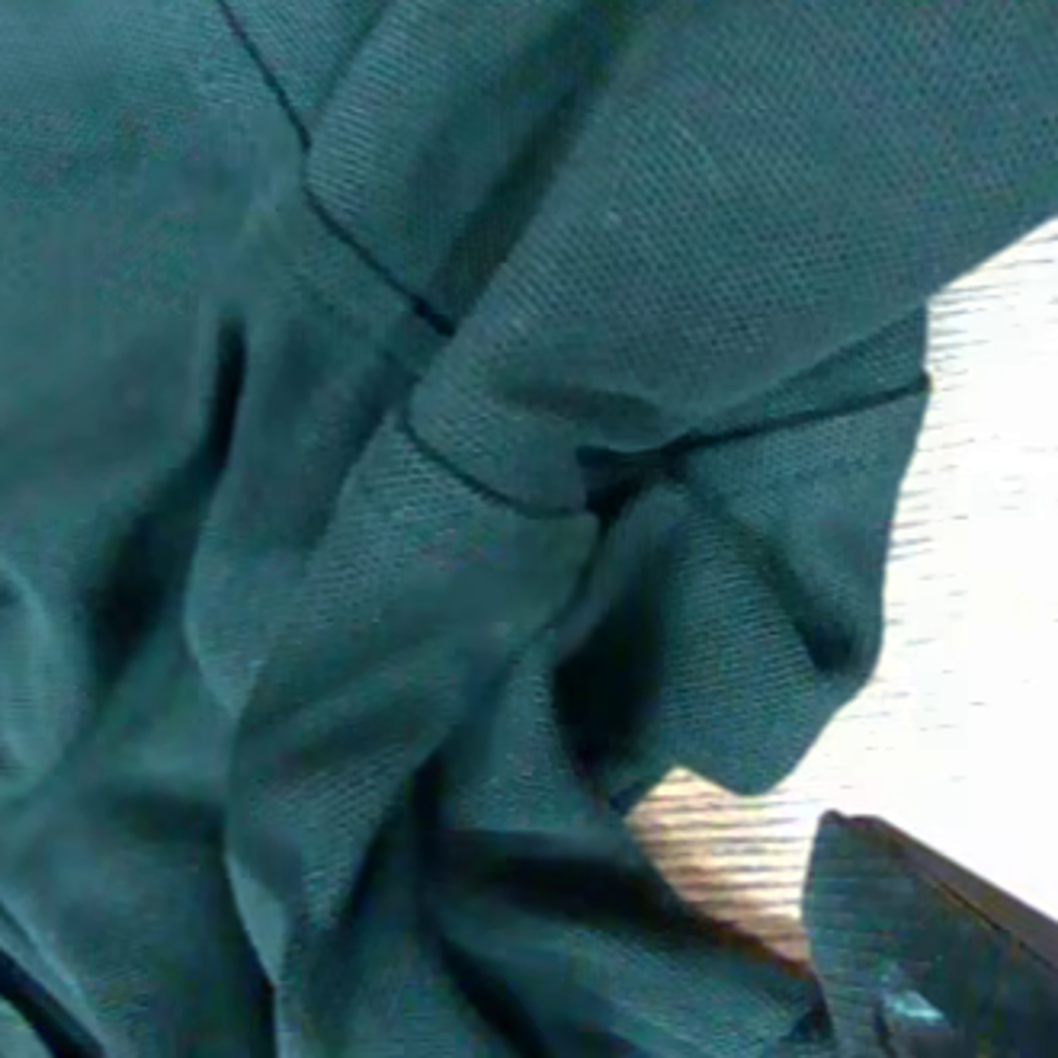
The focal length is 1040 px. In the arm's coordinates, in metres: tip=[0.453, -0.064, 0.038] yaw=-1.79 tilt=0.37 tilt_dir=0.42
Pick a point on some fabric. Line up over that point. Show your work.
Fabric: at (152, 379)
Spot straight below the gripper: (438, 767)
Gap right in the image ≈ -0.044 m
Gap up in the image ≈ 0.041 m
Image right, in the arm's axes = (cos(yaw), sin(yaw)) = (cos(-1.79), sin(-1.79)) = (-0.217, -0.976)
Image up, in the arm's axes = (-sin(yaw), cos(yaw)) = (0.976, -0.217)
Move = gap right × image right + gap up × image up = -0.044 × (-0.217, -0.976) + 0.041 × (0.976, -0.217) = (0.050, 0.034) m
Goal = tip + move = (0.453, -0.064) + (0.050, 0.034) = (0.503, -0.030) m
Distance to move = √(0.050² + 0.034²) = 0.060 m
Already lined up (within 0.02 m)? 0.060 ≥ 0.02, so no
